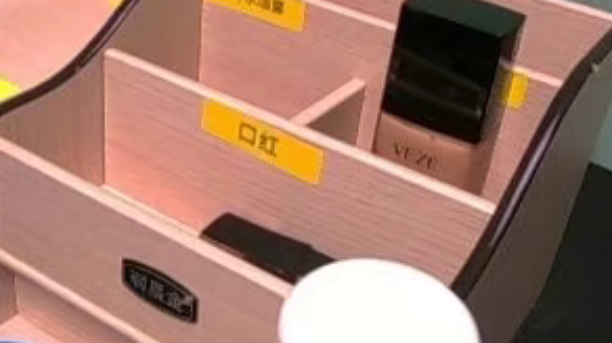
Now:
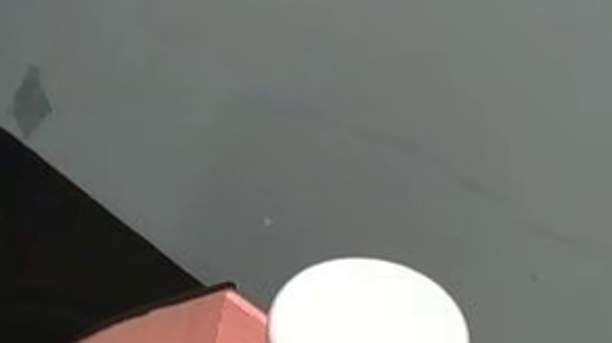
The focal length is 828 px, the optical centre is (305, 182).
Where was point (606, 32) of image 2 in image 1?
out of view
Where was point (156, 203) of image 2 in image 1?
out of view
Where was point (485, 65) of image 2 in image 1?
out of view
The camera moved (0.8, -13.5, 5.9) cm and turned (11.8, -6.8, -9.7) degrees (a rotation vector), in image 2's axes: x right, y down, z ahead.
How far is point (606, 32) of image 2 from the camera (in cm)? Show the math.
Same point in image 1: out of view, so can't triangulate
Estimated depth ≈ 41.5 cm
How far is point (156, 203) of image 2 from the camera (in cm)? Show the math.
Same point in image 1: out of view, so can't triangulate
Estimated depth ≈ 69.9 cm
